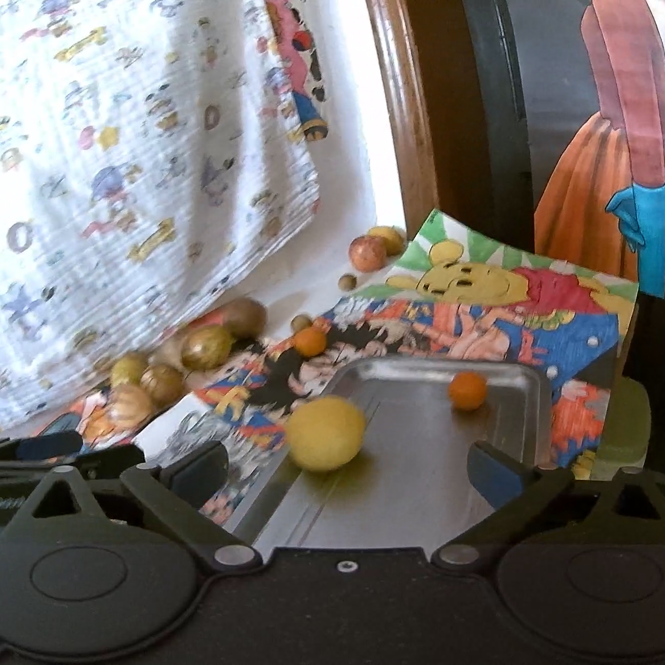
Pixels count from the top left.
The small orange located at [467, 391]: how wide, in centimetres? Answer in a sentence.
To grasp the small orange located at [467, 391], the gripper must open about 3.4 cm.
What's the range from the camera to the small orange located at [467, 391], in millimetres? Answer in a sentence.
The estimated depth of the small orange located at [467, 391] from the camera is 304 mm.
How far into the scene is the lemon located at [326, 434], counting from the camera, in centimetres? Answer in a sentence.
The range from the camera to the lemon located at [326, 434] is 27.1 cm.
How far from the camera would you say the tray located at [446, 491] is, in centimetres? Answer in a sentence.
In this image, the depth of the tray located at [446, 491] is roughly 25.0 cm.
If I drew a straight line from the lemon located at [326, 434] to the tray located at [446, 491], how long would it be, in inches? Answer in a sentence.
The actual distance between the lemon located at [326, 434] and the tray located at [446, 491] is close to 3.8 in.
